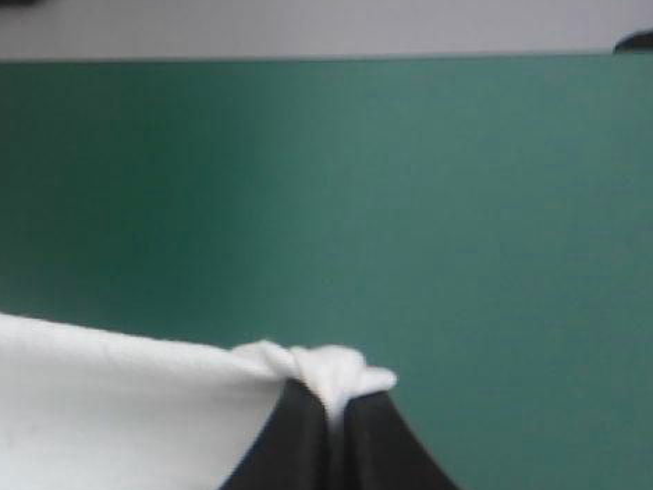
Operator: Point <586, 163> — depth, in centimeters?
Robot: 63.1 cm
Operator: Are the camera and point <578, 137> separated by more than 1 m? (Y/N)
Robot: N
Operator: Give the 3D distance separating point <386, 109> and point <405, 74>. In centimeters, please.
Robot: 5.6 cm
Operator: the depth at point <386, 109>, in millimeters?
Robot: 688 mm
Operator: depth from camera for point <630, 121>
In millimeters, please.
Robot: 660 mm
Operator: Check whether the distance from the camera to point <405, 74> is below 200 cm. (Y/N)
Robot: Y
